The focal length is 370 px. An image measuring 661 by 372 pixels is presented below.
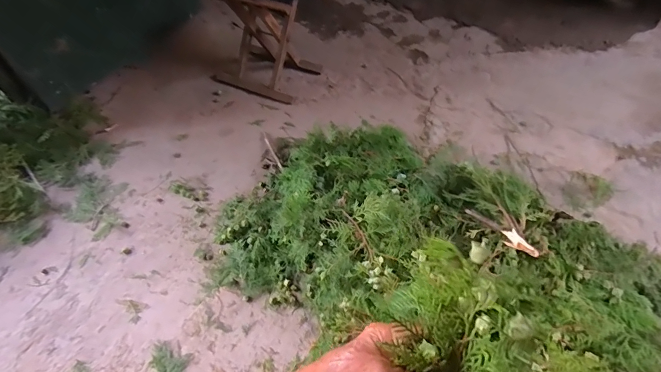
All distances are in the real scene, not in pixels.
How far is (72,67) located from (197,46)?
380 millimetres

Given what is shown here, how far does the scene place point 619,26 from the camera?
1449 millimetres

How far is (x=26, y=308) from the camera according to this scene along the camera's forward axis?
81.5 cm

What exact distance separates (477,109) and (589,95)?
37.1 centimetres

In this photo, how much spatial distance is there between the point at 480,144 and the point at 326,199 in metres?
0.545

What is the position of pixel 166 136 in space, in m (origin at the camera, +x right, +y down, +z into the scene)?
(-0.504, -0.152, 1.141)

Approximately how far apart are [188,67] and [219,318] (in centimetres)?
90.5

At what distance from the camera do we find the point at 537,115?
3.768ft

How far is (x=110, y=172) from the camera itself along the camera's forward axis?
107.1cm

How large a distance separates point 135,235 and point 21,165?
45.1 centimetres

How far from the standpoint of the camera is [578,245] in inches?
32.47

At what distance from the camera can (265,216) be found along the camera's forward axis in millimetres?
892

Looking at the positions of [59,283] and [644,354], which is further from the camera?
[59,283]

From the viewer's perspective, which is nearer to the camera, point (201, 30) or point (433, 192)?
point (433, 192)

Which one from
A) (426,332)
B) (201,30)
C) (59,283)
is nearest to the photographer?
(426,332)

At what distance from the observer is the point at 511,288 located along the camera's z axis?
0.742 meters

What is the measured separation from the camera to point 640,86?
1.225m

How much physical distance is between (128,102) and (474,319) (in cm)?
130.6

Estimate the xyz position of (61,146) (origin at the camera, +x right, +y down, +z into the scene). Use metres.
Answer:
(-0.796, -0.119, 1.101)

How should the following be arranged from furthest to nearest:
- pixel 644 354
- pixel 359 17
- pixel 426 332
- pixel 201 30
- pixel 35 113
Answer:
1. pixel 359 17
2. pixel 201 30
3. pixel 35 113
4. pixel 644 354
5. pixel 426 332

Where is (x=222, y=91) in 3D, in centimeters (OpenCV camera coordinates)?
(-38.1, -33.4, 129.7)

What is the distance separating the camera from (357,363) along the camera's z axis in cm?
23.7

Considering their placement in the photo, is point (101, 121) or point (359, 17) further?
point (359, 17)
